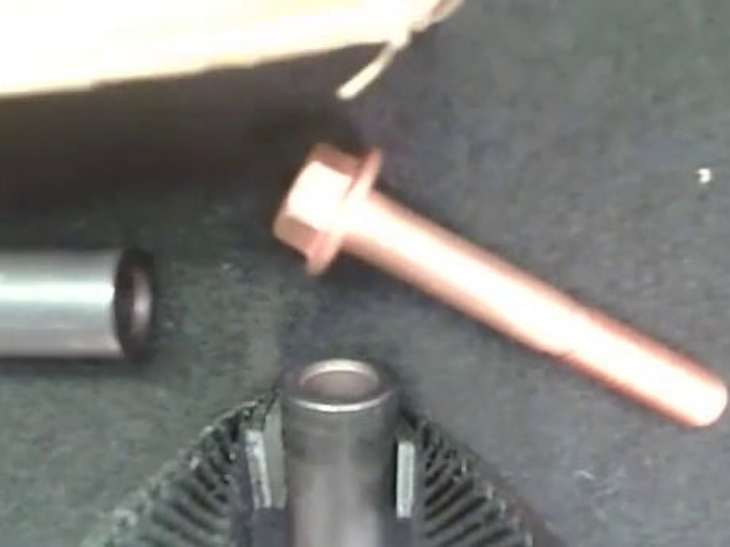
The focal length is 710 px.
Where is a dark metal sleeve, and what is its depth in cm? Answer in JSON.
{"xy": [73, 304], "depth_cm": 11.2}
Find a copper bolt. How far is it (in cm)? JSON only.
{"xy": [332, 212], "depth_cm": 10.8}
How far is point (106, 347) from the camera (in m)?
0.117
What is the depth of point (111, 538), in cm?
9.4
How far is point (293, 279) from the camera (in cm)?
12.8
